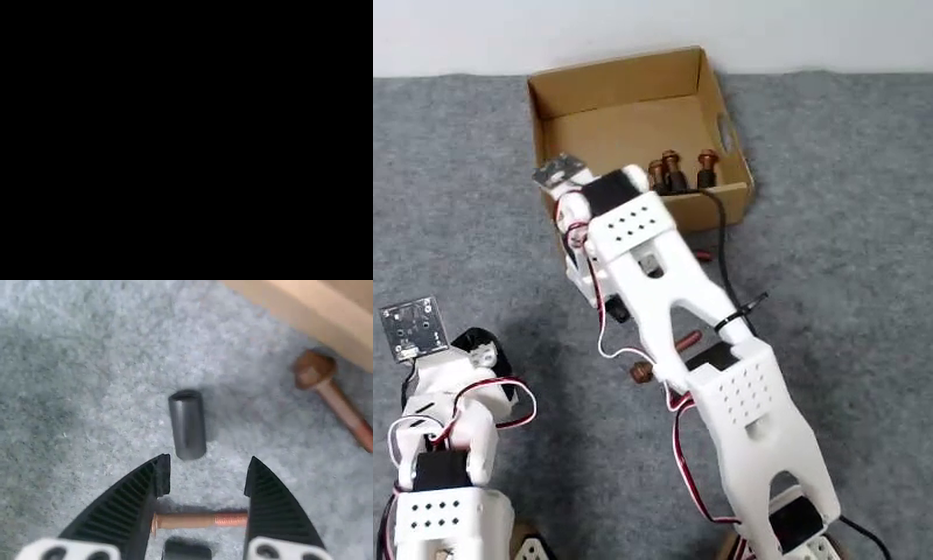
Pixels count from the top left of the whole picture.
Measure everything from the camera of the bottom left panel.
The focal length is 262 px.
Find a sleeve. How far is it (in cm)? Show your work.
Location: (187, 425)
Edge pixels: (184, 390), (190, 459)
Size in the image = √((190 - 184)² + (459 - 390)²) = 69 px
True size ≈ 3.8 cm
Distance from the camera = focal length × true size / size in the image = 262 × 3.8 / 69 = 14.4 cm
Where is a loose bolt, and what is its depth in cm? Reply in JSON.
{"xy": [335, 399], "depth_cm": 13.4}
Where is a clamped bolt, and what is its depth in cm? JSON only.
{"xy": [198, 519], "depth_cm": 17.1}
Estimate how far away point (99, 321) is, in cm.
12.8
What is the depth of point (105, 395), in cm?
14.4
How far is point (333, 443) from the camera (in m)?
0.156
